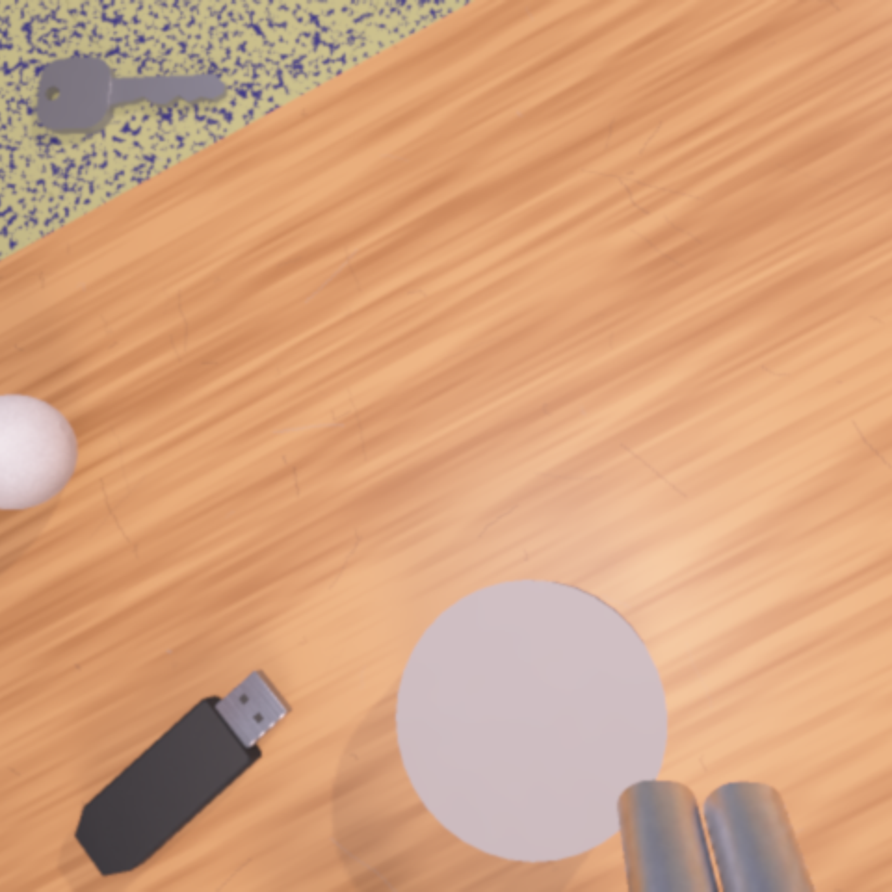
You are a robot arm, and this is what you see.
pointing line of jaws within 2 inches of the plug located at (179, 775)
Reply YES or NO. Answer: NO
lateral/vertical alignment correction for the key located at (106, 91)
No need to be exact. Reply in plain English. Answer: It needs 5 inches left and 3 inches up.
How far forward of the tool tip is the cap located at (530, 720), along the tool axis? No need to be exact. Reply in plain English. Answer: It's 2 inches.
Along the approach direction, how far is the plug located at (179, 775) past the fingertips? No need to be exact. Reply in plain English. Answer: That'd be 2 inches.
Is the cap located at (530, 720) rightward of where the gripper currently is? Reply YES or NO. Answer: NO
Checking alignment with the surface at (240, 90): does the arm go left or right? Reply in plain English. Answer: That's left.
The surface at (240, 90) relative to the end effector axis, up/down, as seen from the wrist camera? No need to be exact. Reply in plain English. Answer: Around 3 inches up, I think.
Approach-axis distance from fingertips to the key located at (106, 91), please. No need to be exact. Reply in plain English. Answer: About 6 inches, forward only.
